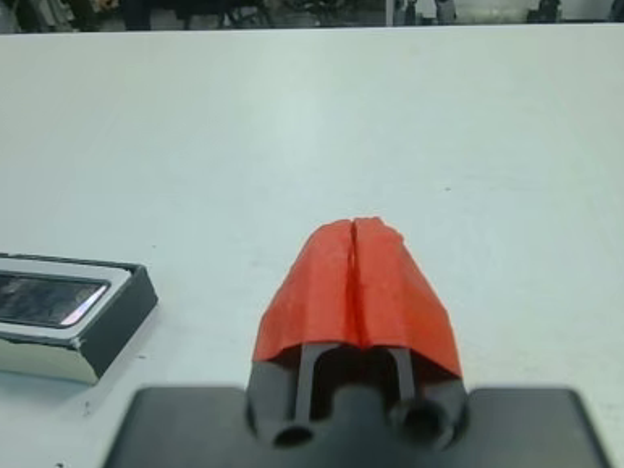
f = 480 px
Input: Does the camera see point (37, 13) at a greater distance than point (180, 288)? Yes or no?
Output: Yes
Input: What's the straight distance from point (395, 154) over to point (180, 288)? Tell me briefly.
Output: A string stretched from point (395, 154) to point (180, 288) would measure 0.185 m.
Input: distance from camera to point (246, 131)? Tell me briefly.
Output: Point (246, 131) sits 0.405 m from the camera.
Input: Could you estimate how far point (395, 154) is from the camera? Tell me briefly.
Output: Point (395, 154) has a depth from the camera of 0.345 m.
